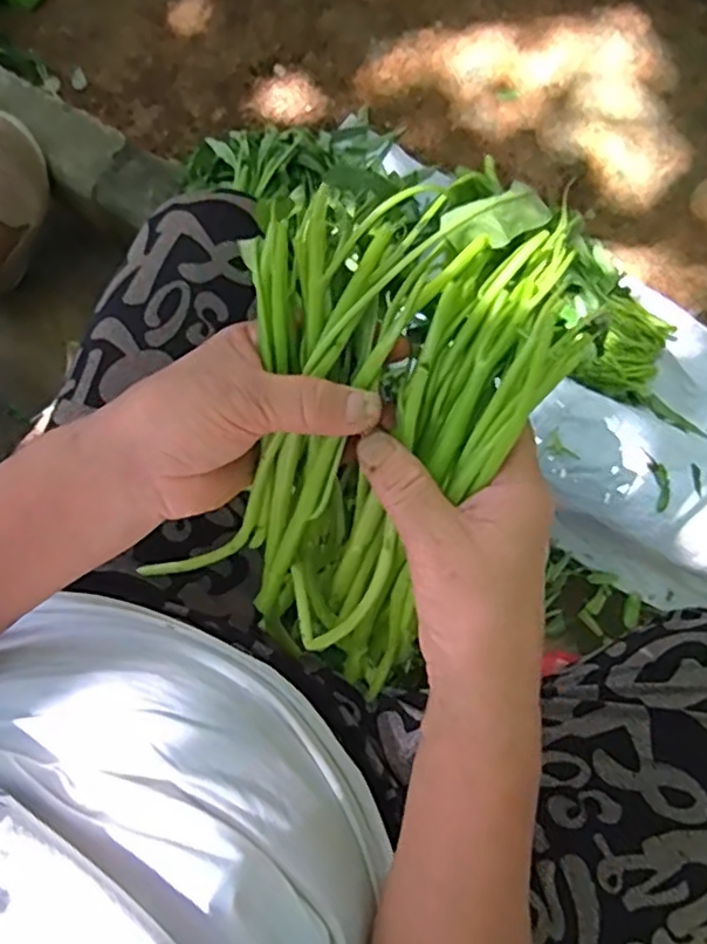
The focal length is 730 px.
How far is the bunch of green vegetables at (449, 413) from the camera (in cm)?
36.3
